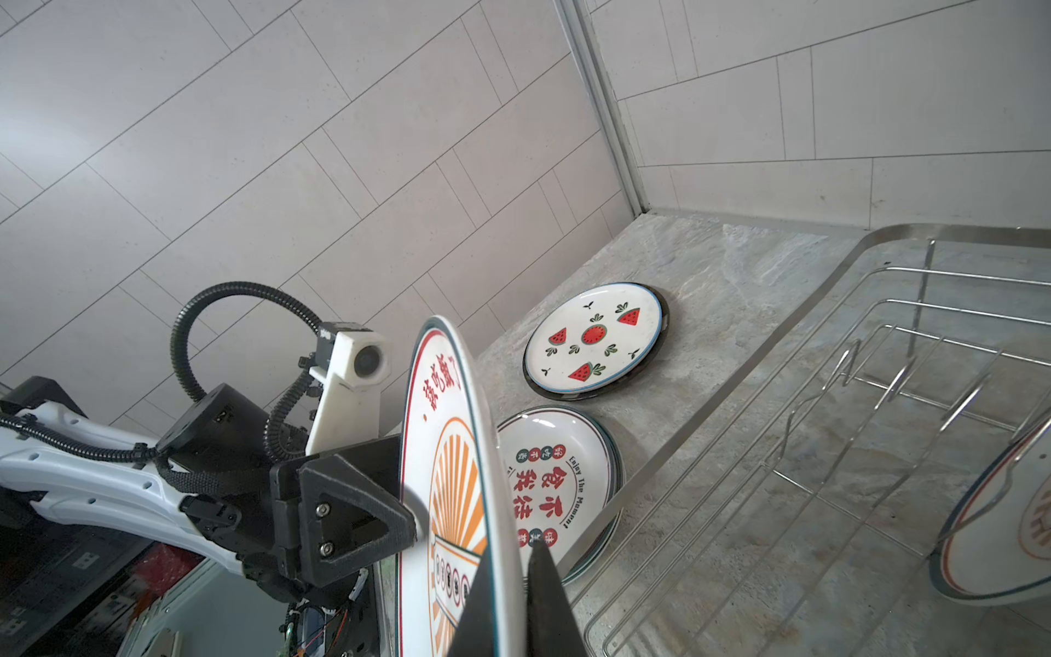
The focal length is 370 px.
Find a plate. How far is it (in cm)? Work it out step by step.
Location: (596, 340)
Opposite edges: (524, 372), (667, 310)
Apparent size = sqrt((667 - 524)^2 + (372 - 310)^2) = 156 px
Actual size ≈ 21.5 cm
Distance from the camera = focal length * actual size / apparent size = 370 * 21.5 / 156 = 51.0 cm
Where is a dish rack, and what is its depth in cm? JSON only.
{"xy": [790, 505], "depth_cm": 30.3}
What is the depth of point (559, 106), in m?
0.68
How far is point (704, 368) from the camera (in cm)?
43.6
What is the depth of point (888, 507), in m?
0.27
